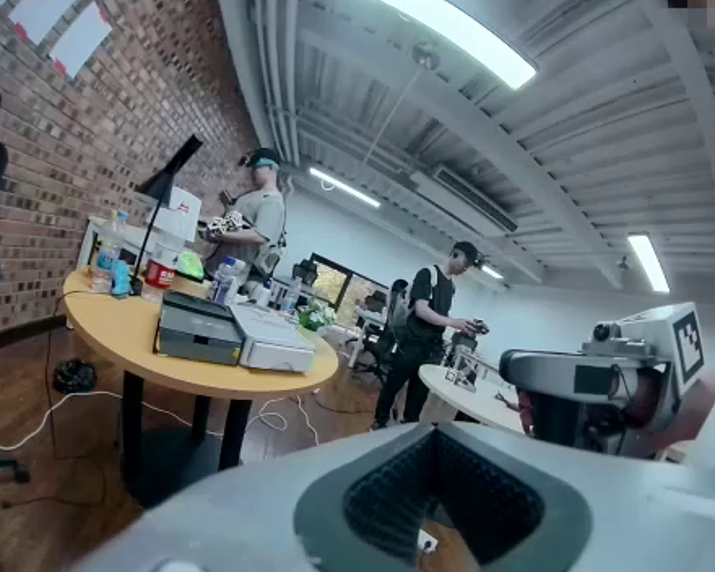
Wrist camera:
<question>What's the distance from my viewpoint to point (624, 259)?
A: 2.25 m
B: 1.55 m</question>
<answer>B: 1.55 m</answer>
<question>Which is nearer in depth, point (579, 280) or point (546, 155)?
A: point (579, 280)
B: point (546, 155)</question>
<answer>B: point (546, 155)</answer>
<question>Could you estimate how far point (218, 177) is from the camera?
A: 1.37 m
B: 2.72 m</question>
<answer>B: 2.72 m</answer>
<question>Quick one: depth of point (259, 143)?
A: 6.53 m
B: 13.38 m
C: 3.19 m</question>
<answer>C: 3.19 m</answer>
